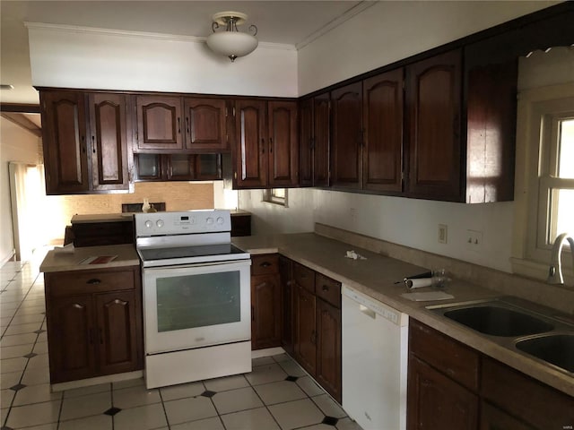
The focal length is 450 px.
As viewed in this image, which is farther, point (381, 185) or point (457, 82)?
point (381, 185)

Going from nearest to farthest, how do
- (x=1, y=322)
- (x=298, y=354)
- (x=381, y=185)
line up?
1. (x=381, y=185)
2. (x=298, y=354)
3. (x=1, y=322)

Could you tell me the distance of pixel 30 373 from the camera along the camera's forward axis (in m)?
3.41

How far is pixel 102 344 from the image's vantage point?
320 centimetres

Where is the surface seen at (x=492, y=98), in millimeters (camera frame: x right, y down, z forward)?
(967, -550, 2109)

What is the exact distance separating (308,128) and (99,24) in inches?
70.1

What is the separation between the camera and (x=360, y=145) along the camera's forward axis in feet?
9.73

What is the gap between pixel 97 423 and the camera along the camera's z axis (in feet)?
8.98

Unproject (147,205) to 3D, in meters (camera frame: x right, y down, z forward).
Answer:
(-2.08, -0.14, 6.70)

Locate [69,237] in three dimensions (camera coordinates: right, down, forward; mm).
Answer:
(-3336, 351, 6883)

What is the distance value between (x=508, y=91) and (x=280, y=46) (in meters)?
2.30

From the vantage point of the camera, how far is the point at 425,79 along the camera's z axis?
2.35 metres

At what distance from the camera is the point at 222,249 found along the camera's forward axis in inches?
137

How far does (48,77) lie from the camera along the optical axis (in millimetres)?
3320

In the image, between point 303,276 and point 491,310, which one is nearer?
point 491,310

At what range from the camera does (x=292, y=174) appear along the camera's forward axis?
3.96 meters

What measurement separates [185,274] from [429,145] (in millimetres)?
1849

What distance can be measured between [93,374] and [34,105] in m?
5.51

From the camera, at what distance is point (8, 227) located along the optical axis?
7.94m

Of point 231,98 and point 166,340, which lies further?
point 231,98

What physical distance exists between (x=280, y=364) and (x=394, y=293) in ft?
5.31

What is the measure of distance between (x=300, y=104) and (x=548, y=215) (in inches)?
93.8

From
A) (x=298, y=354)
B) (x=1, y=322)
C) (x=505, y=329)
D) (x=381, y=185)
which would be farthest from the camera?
(x=1, y=322)
